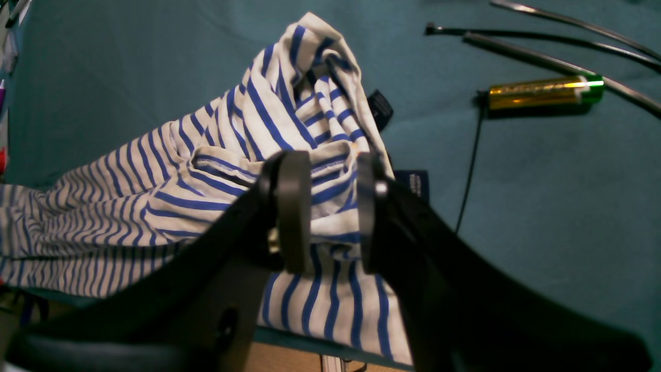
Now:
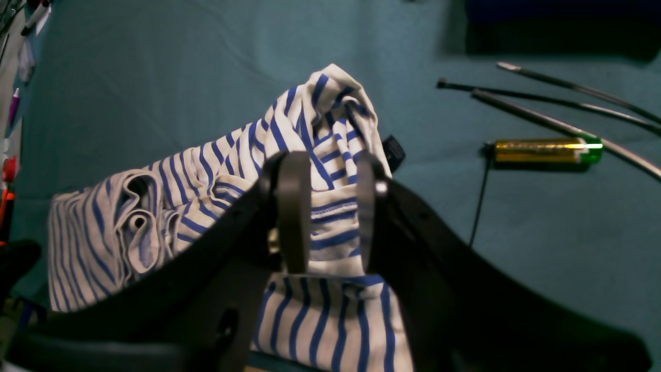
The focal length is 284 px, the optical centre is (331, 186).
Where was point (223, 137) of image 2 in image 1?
[202, 108]
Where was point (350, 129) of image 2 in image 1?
[333, 87]
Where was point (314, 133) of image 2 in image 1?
[295, 95]
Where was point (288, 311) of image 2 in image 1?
[278, 283]
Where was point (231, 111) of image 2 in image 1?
[206, 77]
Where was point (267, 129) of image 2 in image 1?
[244, 92]
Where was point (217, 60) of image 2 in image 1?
[189, 25]
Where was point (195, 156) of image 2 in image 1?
[175, 130]
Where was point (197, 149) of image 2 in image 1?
[176, 122]
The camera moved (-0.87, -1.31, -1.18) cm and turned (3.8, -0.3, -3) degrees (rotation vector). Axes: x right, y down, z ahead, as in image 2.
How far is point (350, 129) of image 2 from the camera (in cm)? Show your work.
Same point in image 1: (333, 87)
Lens distortion: small
Corrected for the turn = (333, 87) rotated by (-3.8, 0.3, 3) degrees = (339, 108)
Shift in y = 108 - 129 = -21 px
Pixels from centre = 108 - 186 = -78 px
Depth = (focal length * move down - pixels from centre * move ahead) / shift = (284 * (-1.31) - (-78) * (-1.18)) / (-21) = (-372.04 - 92.04) / (-21) = -464.08 / (-21) = 22.1 cm
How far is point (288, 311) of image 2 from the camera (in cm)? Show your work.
Same point in image 1: (278, 283)
Lens distortion: small
Corrected for the turn = (278, 283) rotated by (-3.8, 0.3, 3) degrees = (273, 301)
Shift in x = 273 - 288 = -15 px
Pixels from centre = 273 - 331 = -58 px
Depth = (focal length * move right - pixels from centre * move ahead) / shift = (284 * (-0.87) - (-58) * (-1.18)) / (-15) = (-247.08 - 68.44) / (-15) = -315.52 / (-15) = 21.0 cm
